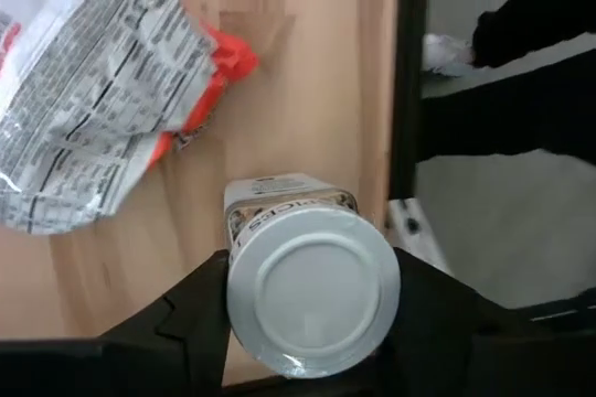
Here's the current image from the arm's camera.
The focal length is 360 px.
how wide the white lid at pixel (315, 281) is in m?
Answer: 0.044 metres
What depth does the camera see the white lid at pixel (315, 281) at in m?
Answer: About 0.088 metres.
